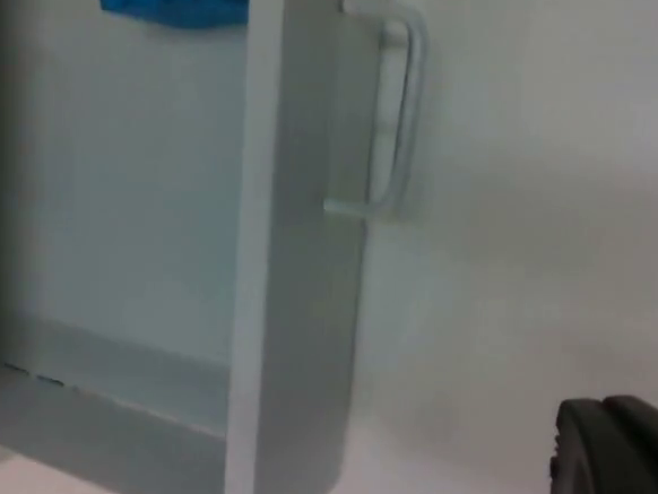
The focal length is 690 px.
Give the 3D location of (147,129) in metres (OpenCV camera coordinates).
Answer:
(-0.085, -0.055, 0.327)

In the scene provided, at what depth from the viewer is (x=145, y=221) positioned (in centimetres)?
33.7

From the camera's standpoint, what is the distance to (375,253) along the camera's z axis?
0.28 meters

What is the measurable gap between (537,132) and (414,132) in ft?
0.15

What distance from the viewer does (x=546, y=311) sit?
24.9cm

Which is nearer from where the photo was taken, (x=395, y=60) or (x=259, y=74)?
(x=259, y=74)

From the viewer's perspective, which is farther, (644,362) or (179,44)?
(179,44)

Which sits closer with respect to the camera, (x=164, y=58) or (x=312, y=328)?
(x=312, y=328)

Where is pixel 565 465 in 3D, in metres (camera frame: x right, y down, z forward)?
(0.038, 0.035, 0.113)

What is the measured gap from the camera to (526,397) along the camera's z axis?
257mm

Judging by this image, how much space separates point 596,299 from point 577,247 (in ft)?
0.06

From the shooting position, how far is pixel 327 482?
11.71 inches

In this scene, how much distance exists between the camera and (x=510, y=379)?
260mm

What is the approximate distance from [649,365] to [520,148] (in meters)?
0.09

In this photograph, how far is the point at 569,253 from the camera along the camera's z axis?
24.3 cm

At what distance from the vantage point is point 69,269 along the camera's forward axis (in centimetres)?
34.9

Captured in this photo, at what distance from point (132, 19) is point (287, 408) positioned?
188mm
